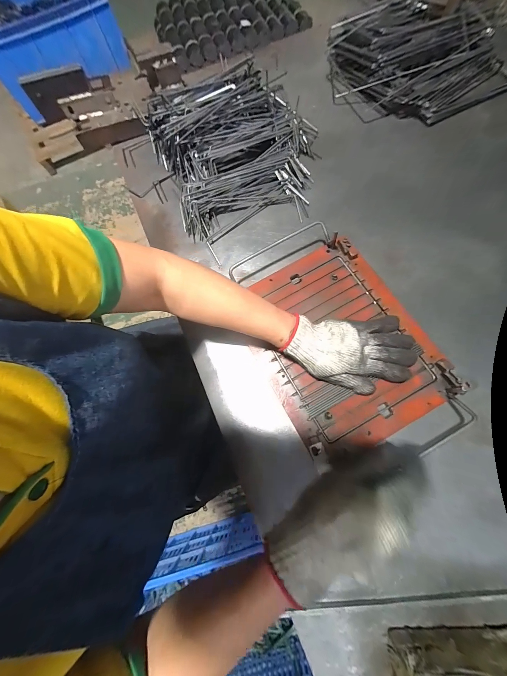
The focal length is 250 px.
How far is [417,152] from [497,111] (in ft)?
0.652

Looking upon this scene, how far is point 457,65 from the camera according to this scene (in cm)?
51.8

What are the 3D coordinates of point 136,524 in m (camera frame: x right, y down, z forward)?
(-0.101, 0.162, 0.218)

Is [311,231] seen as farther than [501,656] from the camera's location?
Yes

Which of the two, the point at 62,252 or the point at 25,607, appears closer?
the point at 25,607

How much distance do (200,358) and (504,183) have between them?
666mm

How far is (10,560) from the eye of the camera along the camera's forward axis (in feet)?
0.457

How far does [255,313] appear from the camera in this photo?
0.327m

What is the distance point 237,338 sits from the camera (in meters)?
0.419

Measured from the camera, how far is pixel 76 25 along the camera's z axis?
130.5 cm

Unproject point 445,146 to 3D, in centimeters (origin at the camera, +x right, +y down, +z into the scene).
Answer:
(39.3, -39.1, 51.6)

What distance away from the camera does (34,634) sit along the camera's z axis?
13.7 centimetres

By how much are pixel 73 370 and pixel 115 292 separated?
8.4 cm

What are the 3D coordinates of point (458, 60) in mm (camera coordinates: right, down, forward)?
(421, -570, 519)

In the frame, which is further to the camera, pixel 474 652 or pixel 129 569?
pixel 474 652

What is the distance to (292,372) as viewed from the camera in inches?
15.29

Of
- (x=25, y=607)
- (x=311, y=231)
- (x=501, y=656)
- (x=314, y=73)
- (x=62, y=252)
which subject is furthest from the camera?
(x=314, y=73)

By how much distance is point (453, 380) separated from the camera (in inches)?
13.77

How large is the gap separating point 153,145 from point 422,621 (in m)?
0.898

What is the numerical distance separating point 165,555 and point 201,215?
1.006 m

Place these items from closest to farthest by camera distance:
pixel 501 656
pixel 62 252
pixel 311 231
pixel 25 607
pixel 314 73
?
1. pixel 25 607
2. pixel 62 252
3. pixel 501 656
4. pixel 311 231
5. pixel 314 73

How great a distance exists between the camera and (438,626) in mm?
297

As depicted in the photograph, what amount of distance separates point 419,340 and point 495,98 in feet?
1.972
